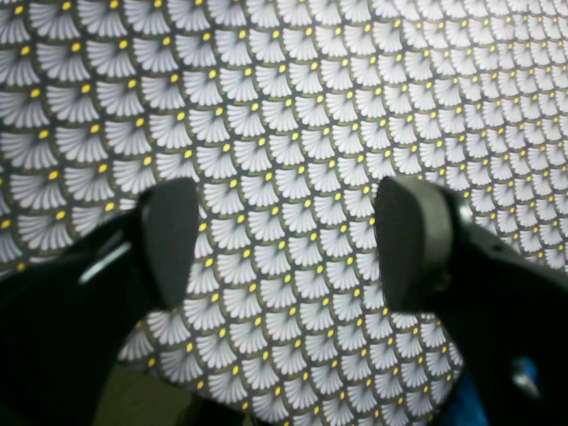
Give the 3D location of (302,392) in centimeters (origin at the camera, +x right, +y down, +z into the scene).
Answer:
(1.5, 14.5, 25.6)

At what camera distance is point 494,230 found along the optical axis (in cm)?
31.7

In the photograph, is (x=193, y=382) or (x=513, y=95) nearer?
(x=193, y=382)

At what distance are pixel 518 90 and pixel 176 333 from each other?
0.398m

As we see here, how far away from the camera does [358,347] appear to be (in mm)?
270

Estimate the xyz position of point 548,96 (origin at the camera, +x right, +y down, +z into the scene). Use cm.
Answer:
(28.8, -12.7, 34.2)

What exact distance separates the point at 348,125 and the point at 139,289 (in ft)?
0.762

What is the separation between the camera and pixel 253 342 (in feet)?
0.805

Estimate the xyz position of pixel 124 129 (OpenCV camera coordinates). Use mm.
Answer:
(-109, -57, 221)

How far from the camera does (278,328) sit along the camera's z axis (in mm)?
251

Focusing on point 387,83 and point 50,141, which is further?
point 387,83

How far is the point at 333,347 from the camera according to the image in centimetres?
26.4

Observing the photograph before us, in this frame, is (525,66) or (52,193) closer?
(52,193)

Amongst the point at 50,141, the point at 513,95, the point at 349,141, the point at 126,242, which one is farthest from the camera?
the point at 513,95

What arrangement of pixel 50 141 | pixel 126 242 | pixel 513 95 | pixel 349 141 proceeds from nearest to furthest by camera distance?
pixel 126 242 → pixel 50 141 → pixel 349 141 → pixel 513 95

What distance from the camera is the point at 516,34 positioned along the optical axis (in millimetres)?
330

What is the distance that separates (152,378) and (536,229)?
0.389 m

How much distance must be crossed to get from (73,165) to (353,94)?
0.219 meters

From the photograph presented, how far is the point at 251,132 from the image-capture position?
0.815ft

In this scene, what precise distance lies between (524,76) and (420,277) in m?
0.372

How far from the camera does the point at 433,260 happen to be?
2.90 inches

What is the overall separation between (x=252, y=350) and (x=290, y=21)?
0.262m

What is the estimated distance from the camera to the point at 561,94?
13.74 inches
